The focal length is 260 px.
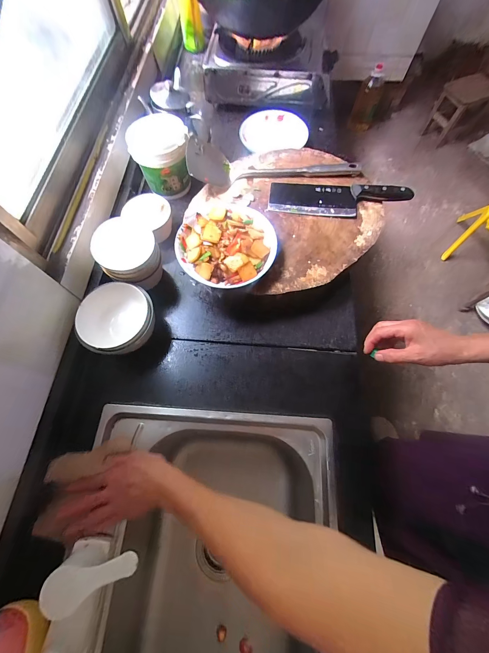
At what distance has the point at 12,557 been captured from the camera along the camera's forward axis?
377 mm

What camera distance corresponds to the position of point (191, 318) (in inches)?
21.81

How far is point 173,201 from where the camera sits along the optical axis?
0.669 metres

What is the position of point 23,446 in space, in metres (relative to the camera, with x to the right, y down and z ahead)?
(-0.324, 0.176, 0.382)

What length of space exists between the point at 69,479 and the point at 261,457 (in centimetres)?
37.7

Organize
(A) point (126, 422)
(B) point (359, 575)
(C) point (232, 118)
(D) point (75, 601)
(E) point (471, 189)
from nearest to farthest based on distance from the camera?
(B) point (359, 575)
(D) point (75, 601)
(A) point (126, 422)
(C) point (232, 118)
(E) point (471, 189)

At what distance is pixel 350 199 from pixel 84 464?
698 millimetres

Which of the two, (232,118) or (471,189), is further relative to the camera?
(471,189)

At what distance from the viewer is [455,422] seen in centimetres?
113.7

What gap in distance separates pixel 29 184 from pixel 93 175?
0.823 feet

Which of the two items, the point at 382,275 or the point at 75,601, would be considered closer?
the point at 75,601

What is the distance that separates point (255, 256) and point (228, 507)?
0.388m

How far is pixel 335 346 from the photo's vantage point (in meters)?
0.527

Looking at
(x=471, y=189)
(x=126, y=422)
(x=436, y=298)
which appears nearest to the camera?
(x=126, y=422)

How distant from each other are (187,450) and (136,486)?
212 mm

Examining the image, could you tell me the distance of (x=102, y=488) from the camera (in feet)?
1.314

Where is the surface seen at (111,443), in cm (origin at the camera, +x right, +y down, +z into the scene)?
(-22.9, 20.1, 44.8)

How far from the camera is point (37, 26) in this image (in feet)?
1.840

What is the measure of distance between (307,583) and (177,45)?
132.5 cm

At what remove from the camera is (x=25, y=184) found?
2.129 feet

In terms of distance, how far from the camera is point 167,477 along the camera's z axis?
0.377 meters

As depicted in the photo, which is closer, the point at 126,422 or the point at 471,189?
the point at 126,422

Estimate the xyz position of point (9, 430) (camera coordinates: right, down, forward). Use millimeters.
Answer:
(-332, 147, 367)
